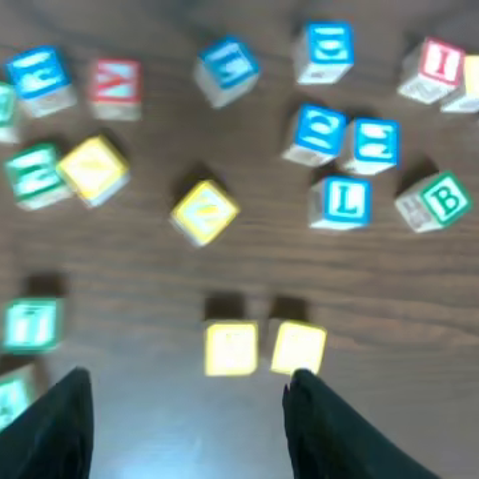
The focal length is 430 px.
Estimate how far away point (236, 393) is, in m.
0.30
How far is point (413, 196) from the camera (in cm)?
30.0
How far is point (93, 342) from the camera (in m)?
0.29
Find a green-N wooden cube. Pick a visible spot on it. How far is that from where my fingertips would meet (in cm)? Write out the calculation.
Where the fingertips would meet: pixel (182, 393), depth ~ 9.5 cm
Green-N wooden cube: pixel (40, 186), depth ~ 26.8 cm
Forward = object depth - fingertip depth = 26.8 - 9.5 = 17.3 cm
Right of the fingertips ~ -9.0 cm
Down from the fingertips ~ -6.7 cm
Straight-line distance = sqrt(forward**2 + right**2 + down**2) = sqrt(17.3**2 + (-9.0)**2 + (-6.7)**2) = 20.6 cm
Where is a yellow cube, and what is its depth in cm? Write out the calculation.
Location: (205, 212)
Edges: (183, 233), (224, 192)
Apparent size = sqrt((224 - 183)**2 + (233 - 192)**2) = 58 px
Actual size ~ 3.7 cm
Distance from the camera = focal length * actual size / apparent size = 430 * 3.7 / 58 = 27.4 cm
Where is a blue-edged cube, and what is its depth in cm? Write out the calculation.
Location: (226, 65)
Edges: (199, 88), (251, 53)
Apparent size = sqrt((251 - 199)**2 + (88 - 53)**2) = 63 px
Actual size ~ 4.3 cm
Distance from the camera = focal length * actual size / apparent size = 430 * 4.3 / 63 = 29.3 cm
